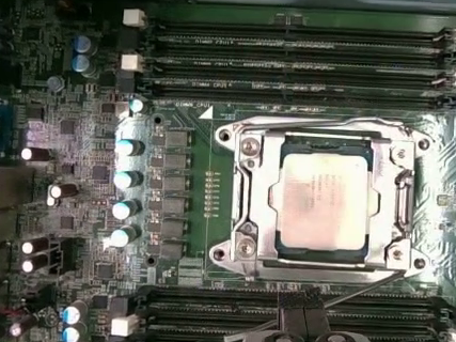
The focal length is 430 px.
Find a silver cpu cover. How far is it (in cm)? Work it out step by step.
Pixel: (304, 203)
Endpoints: (233, 195), (412, 202)
Size in pixels = sqrt((412 - 233)^2 + (202 - 195)^2) = 179 px
Actual size: about 8.2 cm
Distance = focal length * actual size / size in pixels = 430 * 8.2 / 179 = 19.7 cm
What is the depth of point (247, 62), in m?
0.200
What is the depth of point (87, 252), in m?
0.198
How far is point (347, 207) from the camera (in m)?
0.191
